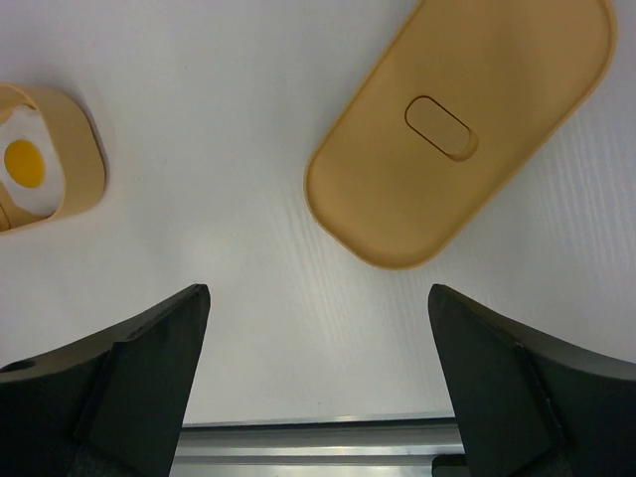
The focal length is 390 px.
Input: the spot at pixel 101,65 further than 60 cm from cam
Yes or no?
Output: No
Input: How much is the distance from the spot at pixel 391,403 to the spot at pixel 135,448?
Output: My estimate is 23.6 cm.
Input: At what distance from the camera does the spot at pixel 593,249 appear?
Output: The spot at pixel 593,249 sits about 22.5 cm away.
Input: Which sits in front relative to the camera, the spot at pixel 135,448 or the spot at pixel 439,82?
Output: That's the spot at pixel 135,448.
Input: camera to the spot at pixel 395,184 distance pls
Output: Maybe 24.4 cm.
Input: Estimate the camera's range to the spot at pixel 454,215.
Output: Approximately 23.8 cm.
Input: What depth does the camera see the spot at pixel 391,403 at?
Output: That's 29.5 cm.
Input: How much distance lies between the spot at pixel 439,82 and the spot at pixel 101,65, point to point?
Output: approx 24.5 cm
